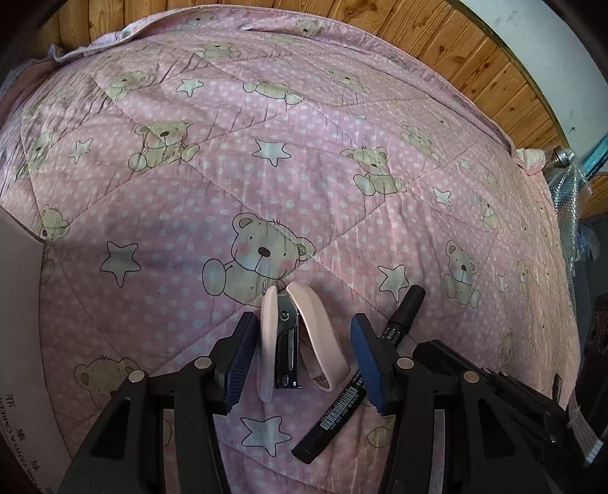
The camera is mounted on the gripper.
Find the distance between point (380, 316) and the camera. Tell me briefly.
Maybe 0.145 meters.
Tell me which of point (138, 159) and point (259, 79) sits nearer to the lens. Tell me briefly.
The nearer one is point (138, 159).
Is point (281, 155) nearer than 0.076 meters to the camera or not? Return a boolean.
False
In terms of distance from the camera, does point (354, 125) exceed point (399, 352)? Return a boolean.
True
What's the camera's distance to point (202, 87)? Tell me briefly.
Looks like 0.168 meters.
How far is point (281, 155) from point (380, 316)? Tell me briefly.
It comes to 0.135 meters.
